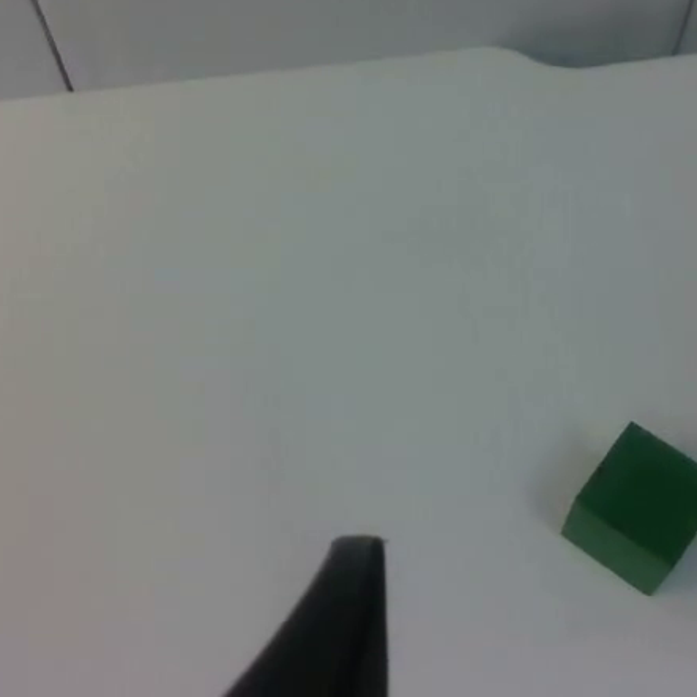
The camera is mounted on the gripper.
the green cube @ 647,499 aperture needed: 4.9 cm
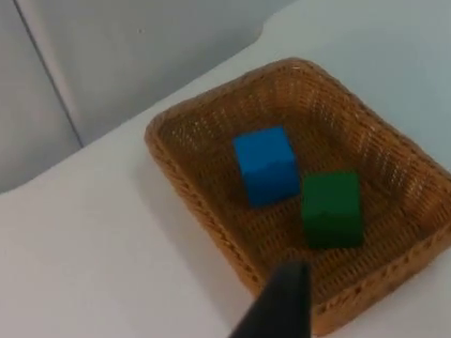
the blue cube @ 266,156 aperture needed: 5.0 cm
